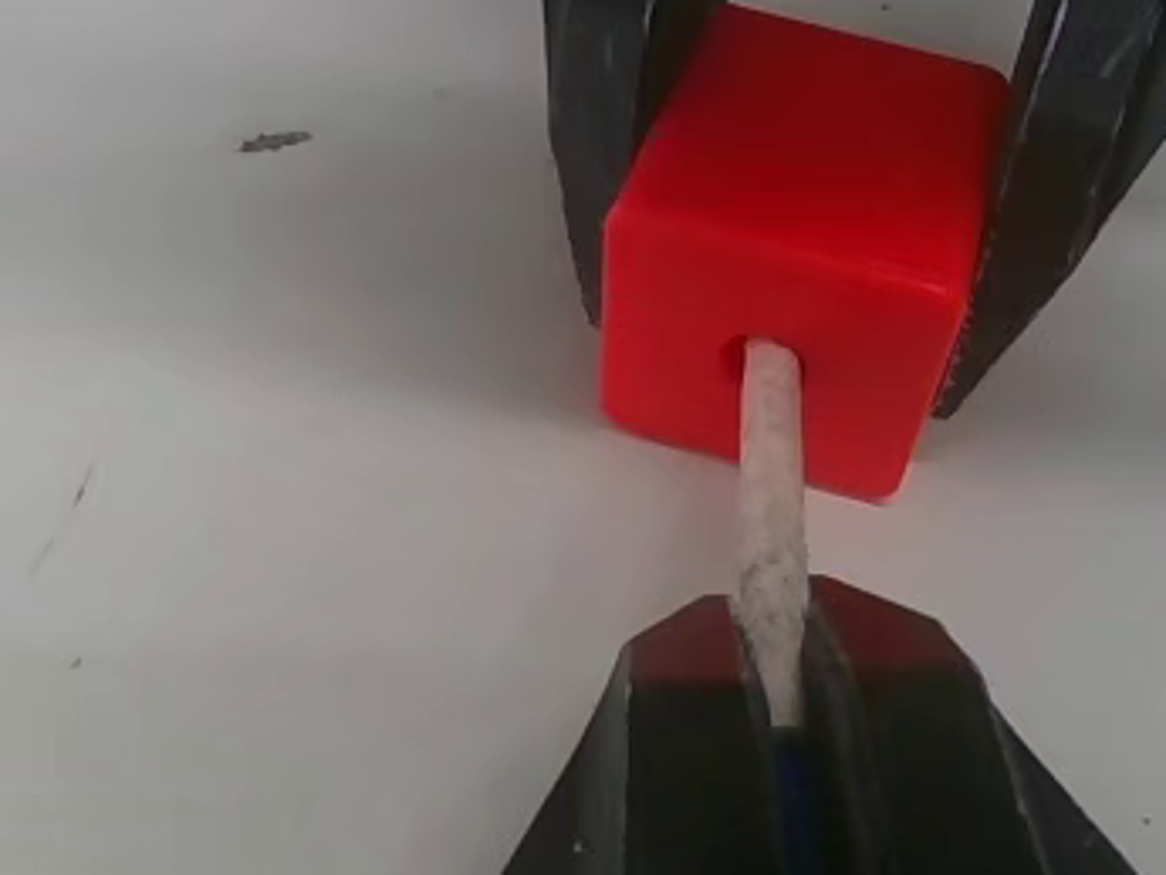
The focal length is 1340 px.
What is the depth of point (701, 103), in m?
0.11
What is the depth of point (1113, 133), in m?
0.10
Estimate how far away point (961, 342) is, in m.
0.11
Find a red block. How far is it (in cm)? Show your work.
Pixel: (792, 255)
Edge pixels: (617, 202), (969, 296)
Span in the image = √((969 - 617)² + (296 - 202)²) = 364 px
Actual span ≈ 2.8 cm
Distance from the camera = focal length · actual span / span in the image = 1340 · 2.8 / 364 = 10.3 cm
